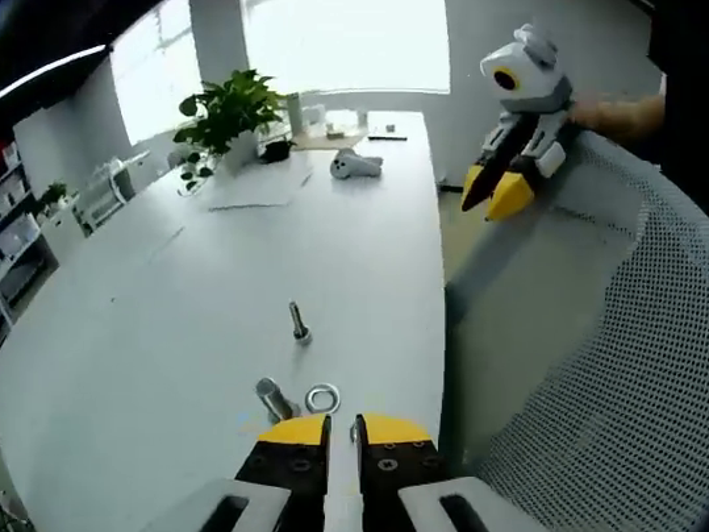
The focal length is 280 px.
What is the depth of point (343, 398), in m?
0.261
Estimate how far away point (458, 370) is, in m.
0.281
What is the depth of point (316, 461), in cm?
7.4
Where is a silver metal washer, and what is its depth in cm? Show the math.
Position in the image: (317, 389)
Edges: (305, 399), (340, 399)
Apparent size = 340 - 305 = 35 px
Real size ≈ 3.4 cm
Distance from the camera = focal length * real size / apparent size = 280 * 3.4 / 35 = 27.2 cm
